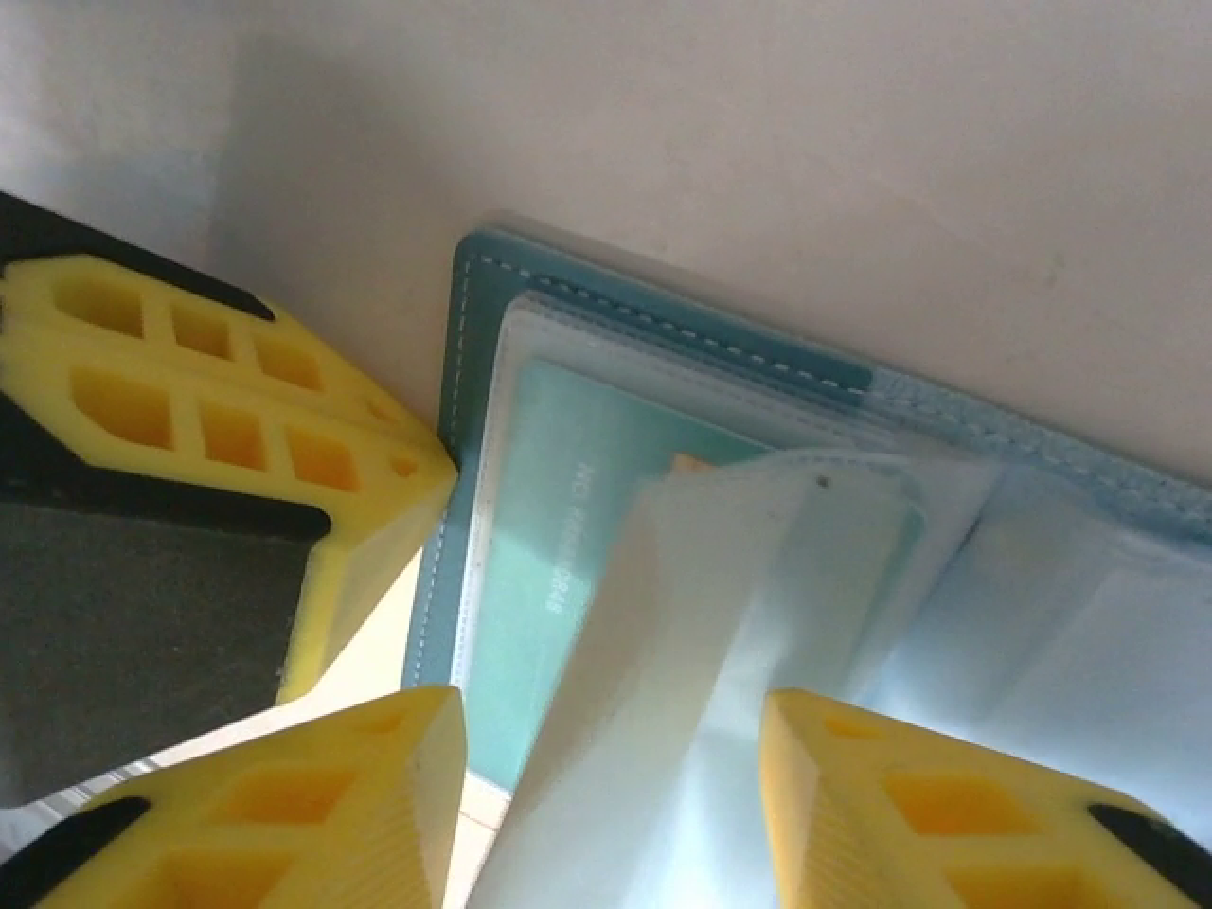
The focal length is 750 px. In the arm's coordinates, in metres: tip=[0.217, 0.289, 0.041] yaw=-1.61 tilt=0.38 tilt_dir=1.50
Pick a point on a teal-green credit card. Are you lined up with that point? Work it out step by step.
Teal-green credit card: pixel (578, 440)
Spot straight below the gripper: (641, 666)
Error right in the image ≈ -0.015 m
Error up in the image ≈ 0.026 m
Image right, in the arm's axes = (cos(yaw), sin(yaw)) = (cos(-1.61), sin(-1.61)) = (-0.039, -0.999)
Image up, in the arm's axes = (-sin(yaw), cos(yaw)) = (0.999, -0.039)
Move = error right × image right + error up × image up = -0.015 × (-0.039, -0.999) + 0.026 × (0.999, -0.039) = (0.027, 0.014) m
New position = tip + move = (0.217, 0.289) + (0.027, 0.014) = (0.244, 0.303) m
Distance to move = √(0.027² + 0.014²) = 0.030 m
Lined up (within 0.02 m)? 0.030 ≥ 0.02, so no
